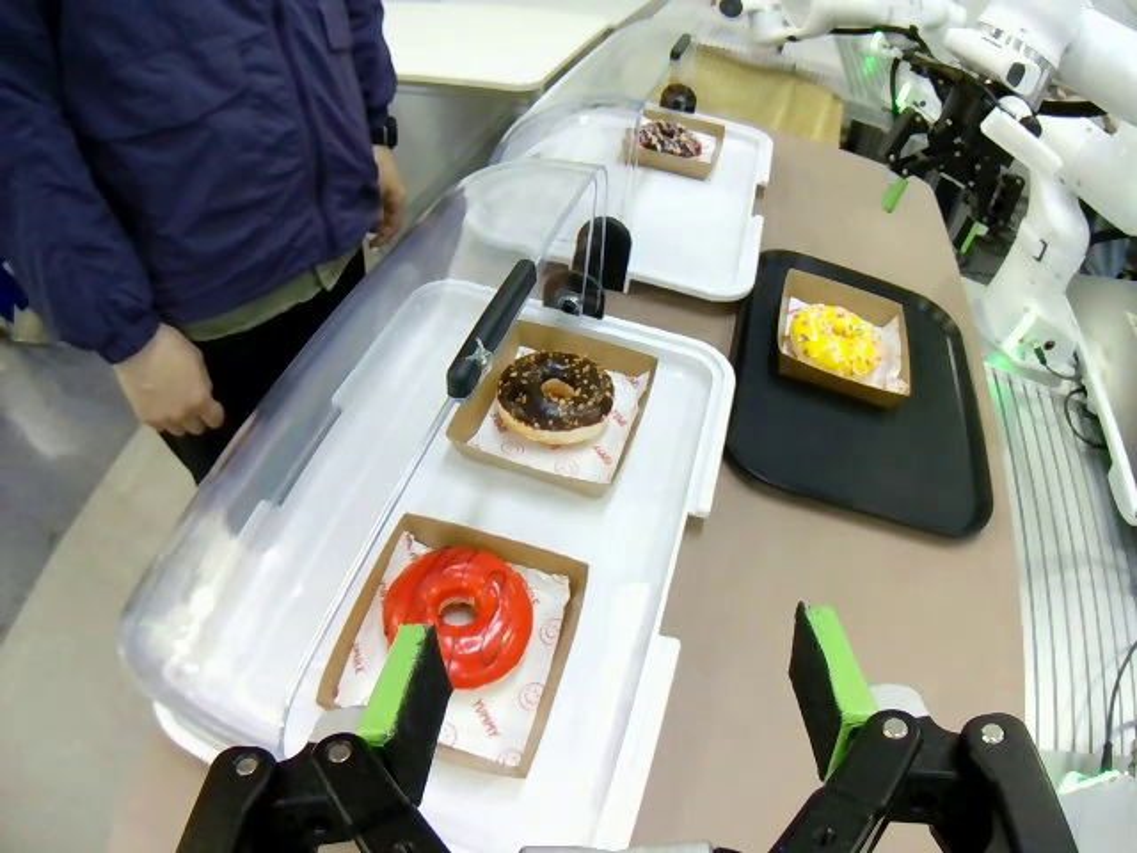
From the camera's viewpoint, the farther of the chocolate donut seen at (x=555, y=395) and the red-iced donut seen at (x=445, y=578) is the chocolate donut.
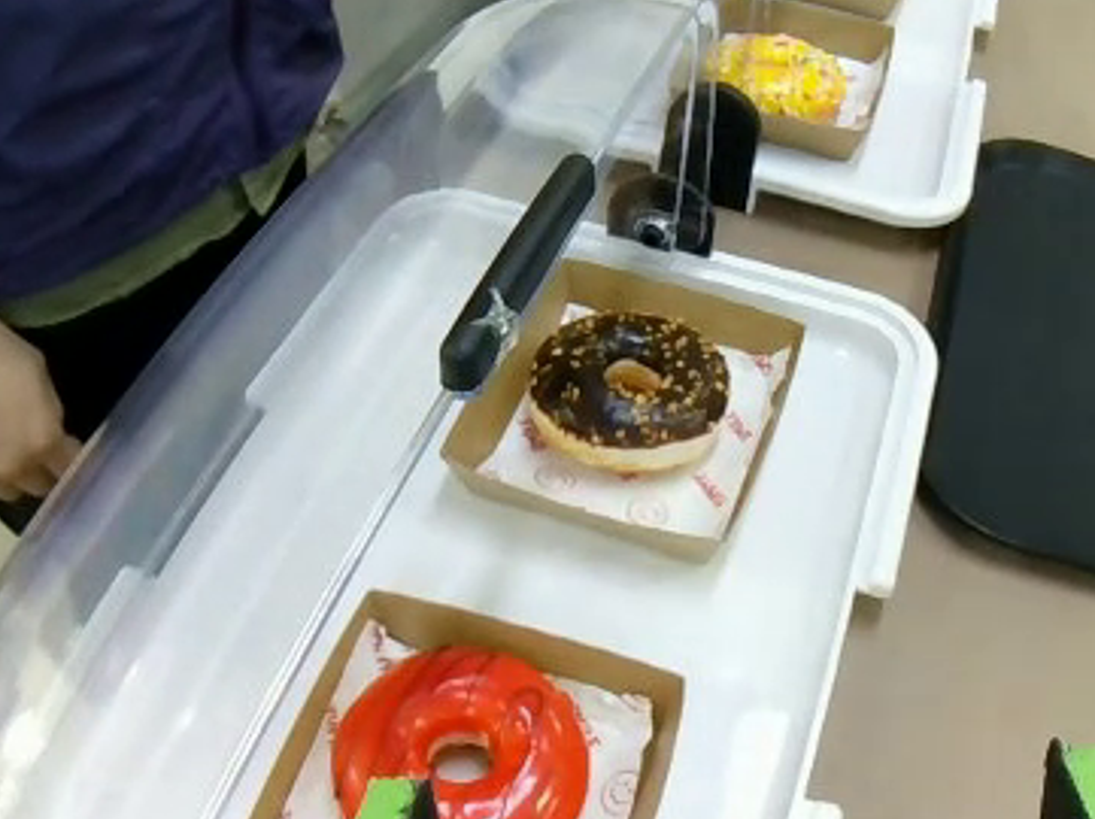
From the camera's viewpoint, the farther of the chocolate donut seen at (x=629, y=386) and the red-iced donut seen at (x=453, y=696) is the chocolate donut.
